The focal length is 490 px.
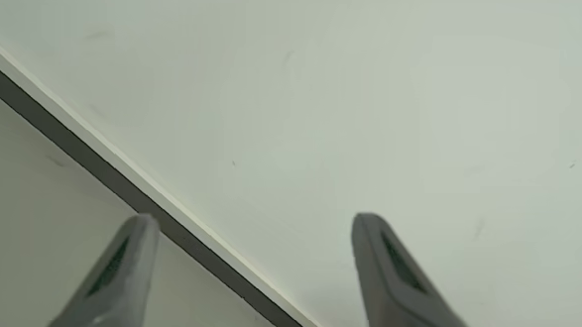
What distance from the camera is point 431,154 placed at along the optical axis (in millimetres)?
757

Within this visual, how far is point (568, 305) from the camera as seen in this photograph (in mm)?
908

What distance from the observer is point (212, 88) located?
706 mm

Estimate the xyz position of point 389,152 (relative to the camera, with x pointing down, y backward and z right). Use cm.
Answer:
(-1.6, -75.6, 14.7)

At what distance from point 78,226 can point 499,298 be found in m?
0.739

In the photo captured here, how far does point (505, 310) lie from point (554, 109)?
0.399m

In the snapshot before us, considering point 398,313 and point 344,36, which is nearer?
point 398,313

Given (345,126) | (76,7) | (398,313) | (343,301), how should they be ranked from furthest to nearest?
(343,301) > (345,126) > (76,7) > (398,313)

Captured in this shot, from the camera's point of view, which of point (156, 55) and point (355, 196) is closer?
point (156, 55)

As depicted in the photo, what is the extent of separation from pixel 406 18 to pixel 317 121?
0.182m

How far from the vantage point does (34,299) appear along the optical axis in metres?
0.563

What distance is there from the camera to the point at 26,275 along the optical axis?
57.6 centimetres

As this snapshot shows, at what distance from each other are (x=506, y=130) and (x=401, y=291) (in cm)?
72.0

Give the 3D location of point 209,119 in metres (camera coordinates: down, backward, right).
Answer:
(-0.066, -0.729, -0.123)

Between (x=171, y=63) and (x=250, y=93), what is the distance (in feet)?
0.397

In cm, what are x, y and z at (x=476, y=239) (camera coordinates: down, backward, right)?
(12.8, -83.6, 30.8)

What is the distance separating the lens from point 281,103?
0.718 m

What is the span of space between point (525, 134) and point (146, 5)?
56.9cm

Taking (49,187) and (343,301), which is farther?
(343,301)

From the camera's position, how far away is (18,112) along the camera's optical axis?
0.719 metres

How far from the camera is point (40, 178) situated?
0.686m

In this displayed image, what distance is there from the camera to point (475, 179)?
30.70 inches

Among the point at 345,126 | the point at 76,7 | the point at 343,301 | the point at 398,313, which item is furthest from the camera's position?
the point at 343,301
